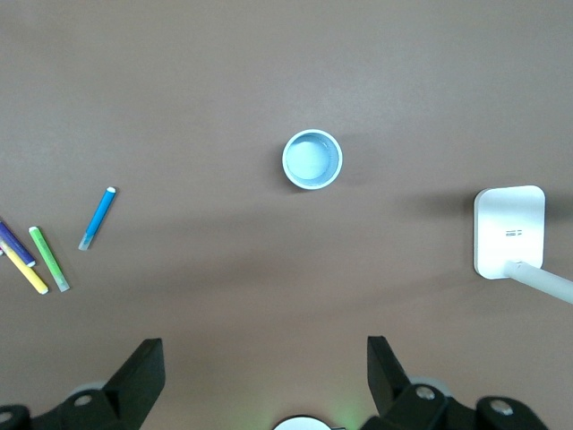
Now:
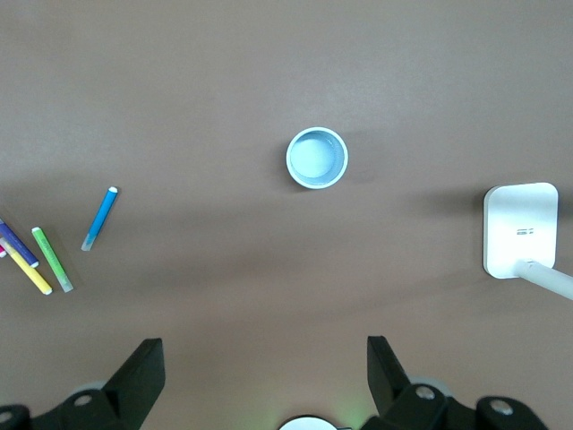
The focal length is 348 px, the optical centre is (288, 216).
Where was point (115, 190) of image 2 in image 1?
[114, 190]
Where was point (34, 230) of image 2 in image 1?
[31, 230]
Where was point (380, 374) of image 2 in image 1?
on the gripper
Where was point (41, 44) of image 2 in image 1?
[43, 46]
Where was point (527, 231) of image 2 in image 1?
[516, 232]
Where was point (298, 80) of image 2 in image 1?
[294, 84]
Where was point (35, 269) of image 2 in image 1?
[31, 268]
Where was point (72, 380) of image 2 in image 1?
[66, 380]
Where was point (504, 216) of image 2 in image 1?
[493, 218]
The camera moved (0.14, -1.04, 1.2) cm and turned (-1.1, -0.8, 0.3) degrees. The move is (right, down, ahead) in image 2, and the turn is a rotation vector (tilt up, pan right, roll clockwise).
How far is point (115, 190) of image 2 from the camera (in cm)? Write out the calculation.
Same point in image 1: (114, 190)
Lens distortion: small
Without the rotation = (114, 190) rotated by (1.1, 0.8, -0.3) degrees = (120, 184)
Disparity in y = 184 - 190 = -6 px, too small to triangulate
Depth ~ 61.8 cm
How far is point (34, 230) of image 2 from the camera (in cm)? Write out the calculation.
Same point in image 1: (31, 230)
Lens distortion: small
Without the rotation = (31, 230) rotated by (1.1, 0.8, -0.3) degrees = (39, 225)
Disparity in x = 39 - 34 = 5 px, too small to triangulate
Depth ~ 62.9 cm
